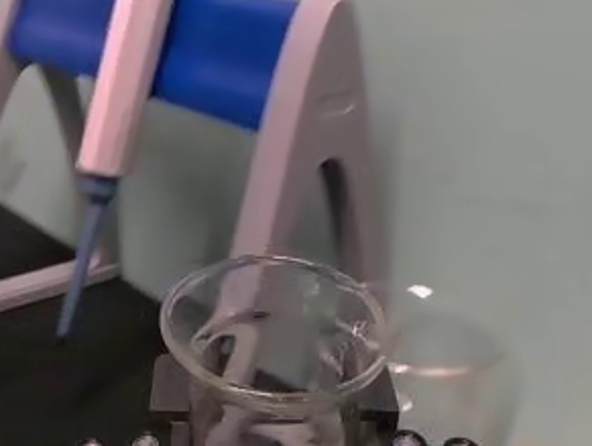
Operator: Which of the two, the point at x=212, y=387 or the point at x=104, y=261, is further from the camera?
Robot: The point at x=104, y=261.
Operator: what's the real distance the point at x=163, y=387 to the point at x=212, y=387
Robot: Approximately 1.1 cm.
Operator: The point at x=175, y=86 vs the point at x=163, y=387, which is nearer the lens?
Robot: The point at x=163, y=387.
Operator: Along the viewing direction, how far away is the point at x=27, y=129?
Robot: Approximately 77.7 cm.
